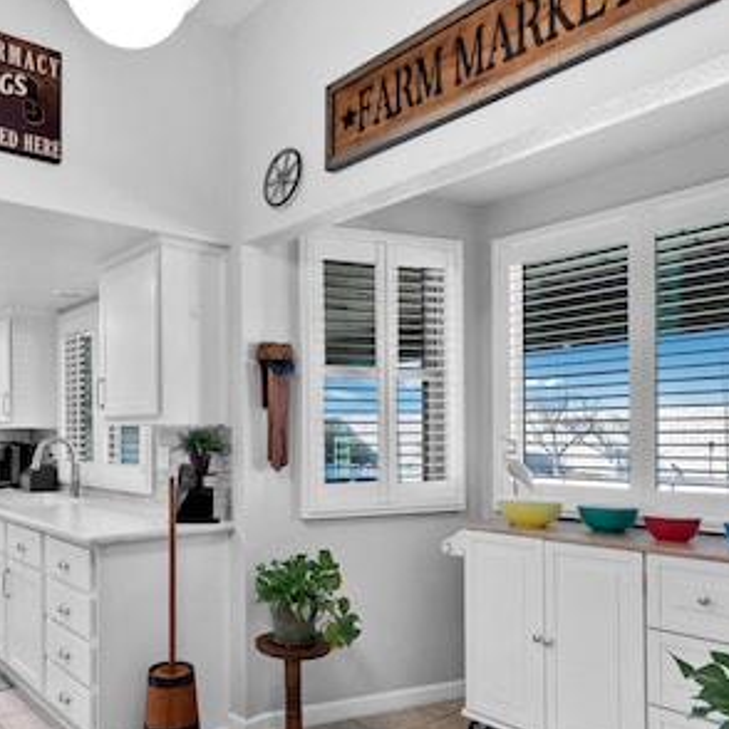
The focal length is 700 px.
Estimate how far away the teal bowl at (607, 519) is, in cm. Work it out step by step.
Edge pixels: (578, 515), (638, 518)
Real size ≈ 23.4 cm
Size in the image = sqrt((638 - 578)^2 + (518 - 515)^2) = 60 px
Distance = focal length * real size / size in the image = 700 * 23.4 / 60 = 273.0 cm
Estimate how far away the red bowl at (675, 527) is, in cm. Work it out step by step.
Edge pixels: (644, 526), (699, 529)
Real size ≈ 20.0 cm
Size in the image = sqrt((699 - 644)^2 + (529 - 526)^2) = 55 px
Distance = focal length * real size / size in the image = 700 * 20.0 / 55 = 254.5 cm
